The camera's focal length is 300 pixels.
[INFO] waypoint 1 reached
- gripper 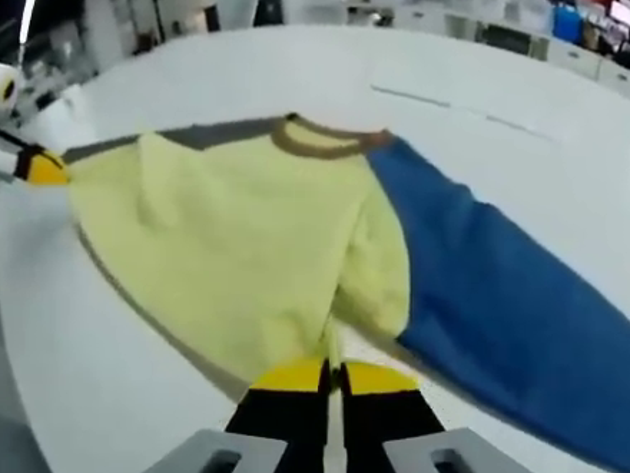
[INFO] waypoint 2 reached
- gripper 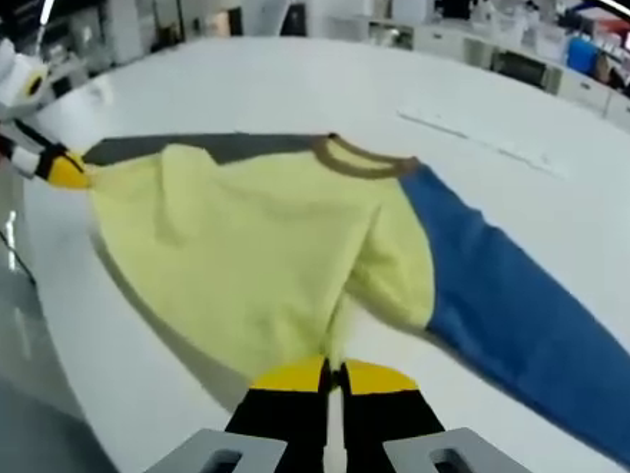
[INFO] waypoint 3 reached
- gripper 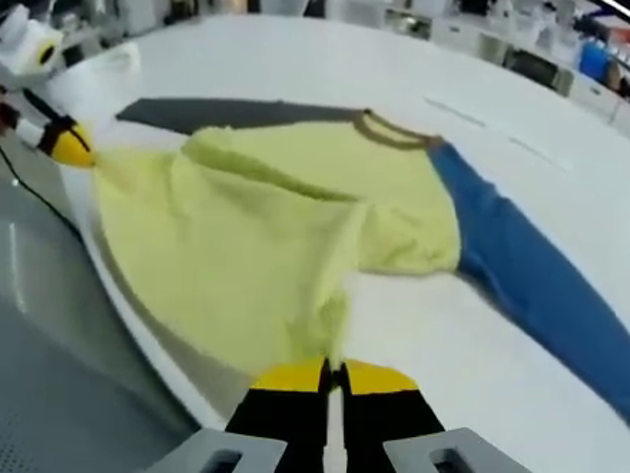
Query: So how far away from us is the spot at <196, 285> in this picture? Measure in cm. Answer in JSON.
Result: {"estimate_cm": 23.4}
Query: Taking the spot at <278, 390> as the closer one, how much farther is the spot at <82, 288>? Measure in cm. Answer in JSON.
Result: {"estimate_cm": 14.4}
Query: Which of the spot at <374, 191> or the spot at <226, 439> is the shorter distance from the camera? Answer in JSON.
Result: {"estimate": "spot at <226, 439>"}
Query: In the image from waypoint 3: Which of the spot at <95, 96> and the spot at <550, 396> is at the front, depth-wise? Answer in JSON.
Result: {"estimate": "spot at <550, 396>"}
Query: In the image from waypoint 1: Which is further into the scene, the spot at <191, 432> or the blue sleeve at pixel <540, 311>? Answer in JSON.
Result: {"estimate": "blue sleeve at pixel <540, 311>"}
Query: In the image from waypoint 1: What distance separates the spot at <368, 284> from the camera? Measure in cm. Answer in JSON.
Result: {"estimate_cm": 18.1}
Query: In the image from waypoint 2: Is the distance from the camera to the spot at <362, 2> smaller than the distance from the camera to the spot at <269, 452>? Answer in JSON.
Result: {"estimate": false}
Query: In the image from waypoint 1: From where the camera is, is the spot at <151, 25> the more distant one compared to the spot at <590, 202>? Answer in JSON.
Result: {"estimate": true}
